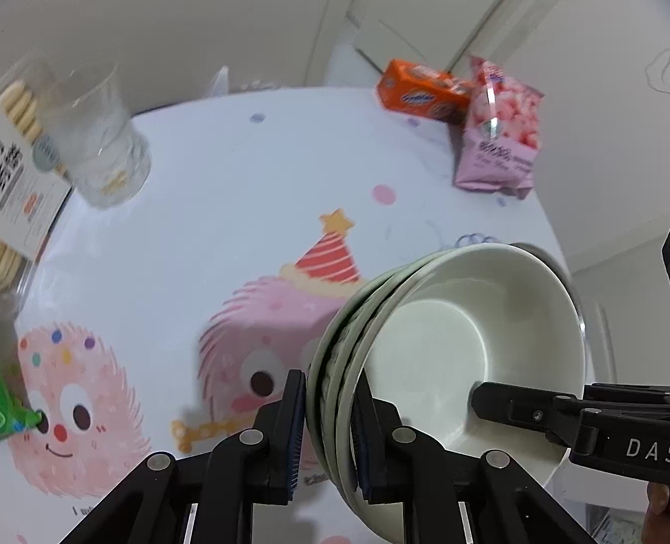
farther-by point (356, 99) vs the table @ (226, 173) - 3.1 inches.
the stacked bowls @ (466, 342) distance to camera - 5.4 inches.
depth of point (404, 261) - 11.1 inches.
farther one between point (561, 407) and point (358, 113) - Point (358, 113).
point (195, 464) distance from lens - 2.5 inches.
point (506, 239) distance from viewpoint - 13.1 inches.
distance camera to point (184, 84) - 29.4 inches.
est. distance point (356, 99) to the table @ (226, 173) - 7.7 inches.
